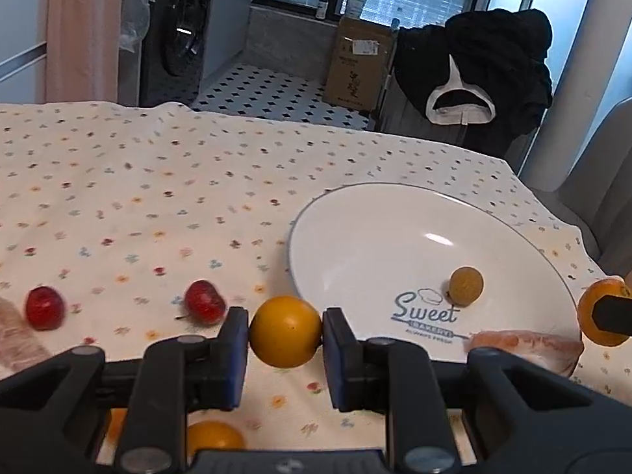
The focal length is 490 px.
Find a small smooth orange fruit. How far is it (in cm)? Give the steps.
Position in the image: (286, 330)
Opposite edges: (285, 295), (285, 369)
Size in pixels = 369 − 295 = 74 px
Actual size ≈ 2.2 cm
Depth = focal length × actual size / size in pixels = 490 × 2.2 / 74 = 14.6 cm
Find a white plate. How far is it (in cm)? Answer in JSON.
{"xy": [358, 232], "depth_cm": 35.1}
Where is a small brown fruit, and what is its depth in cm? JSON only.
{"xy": [465, 283], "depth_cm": 32.0}
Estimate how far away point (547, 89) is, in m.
1.116
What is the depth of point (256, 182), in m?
0.419
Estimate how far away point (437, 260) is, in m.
0.360
